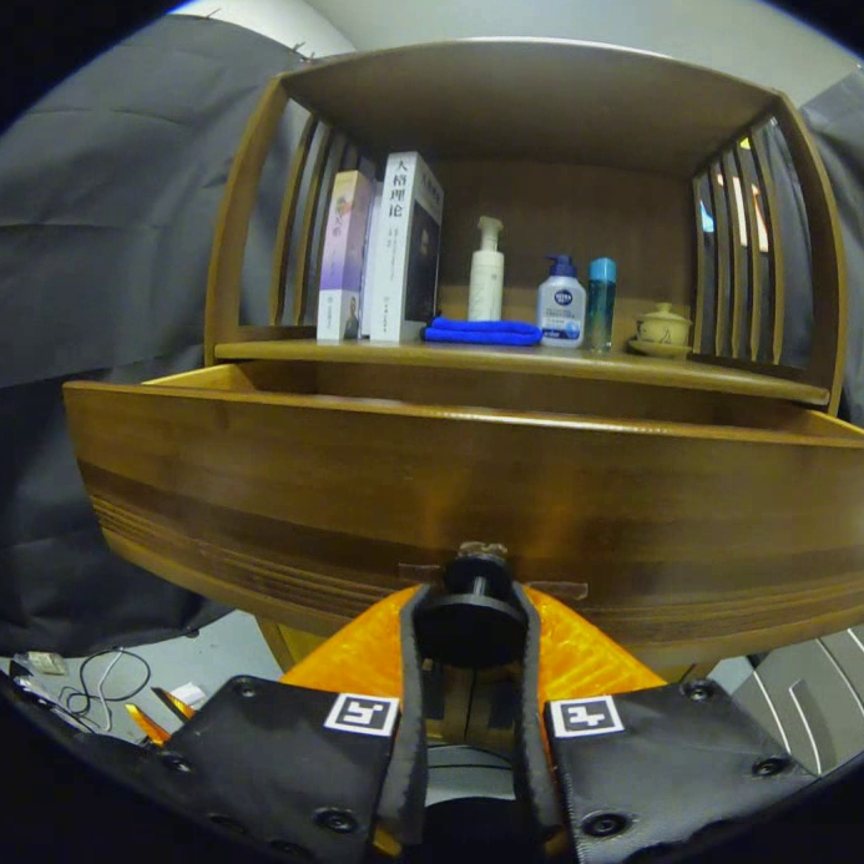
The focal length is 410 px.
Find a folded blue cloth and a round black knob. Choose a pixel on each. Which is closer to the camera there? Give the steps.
Folded blue cloth: at (483, 333), depth ≈ 44.9 cm
Round black knob: at (473, 617), depth ≈ 10.4 cm
Comparison: 10.4 < 44.9
Answer: round black knob
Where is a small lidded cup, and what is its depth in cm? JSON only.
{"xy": [662, 328], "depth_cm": 48.2}
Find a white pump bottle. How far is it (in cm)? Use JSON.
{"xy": [486, 269], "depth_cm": 48.9}
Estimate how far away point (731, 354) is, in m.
0.438
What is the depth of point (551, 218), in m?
0.553
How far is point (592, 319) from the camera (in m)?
0.499
